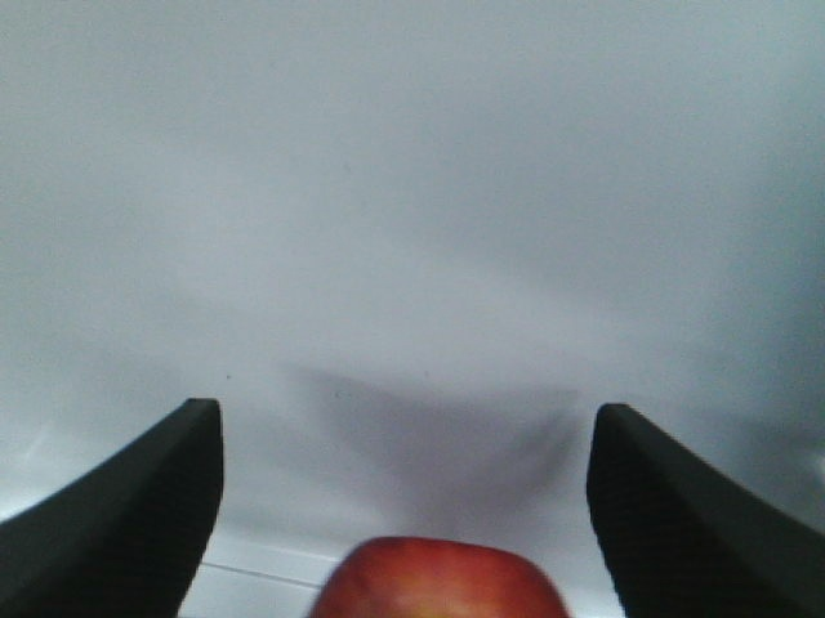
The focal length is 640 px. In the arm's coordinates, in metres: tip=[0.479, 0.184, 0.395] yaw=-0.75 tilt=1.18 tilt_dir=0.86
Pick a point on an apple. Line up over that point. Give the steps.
Apple: at (438, 581)
Where the gripper would land: (425, 556)
Offset right in the picture ≈ 0.003 m
Offset up in the picture ≈ -0.006 m
Picture right, in the arm's axes = (cos(yaw), sin(yaw)) = (cos(-0.75), sin(-0.75)) = (0.732, -0.682)
Picture up, in the arm's axes = (-sin(yaw), cos(yaw)) = (0.682, 0.732)
Move = offset right · picture right + offset up · picture up = 0.003 · (0.732, -0.682) + (-0.006) · (0.682, 0.732) = (-0.002, -0.006) m
Goal = tip + move = (0.479, 0.184) + (-0.002, -0.006) = (0.477, 0.178) m
Distance to move = √((-0.002)² + (-0.006)²) = 0.006 m
Lined up to begin with (within 0.02 m)? 0.006 < 0.02, so yes
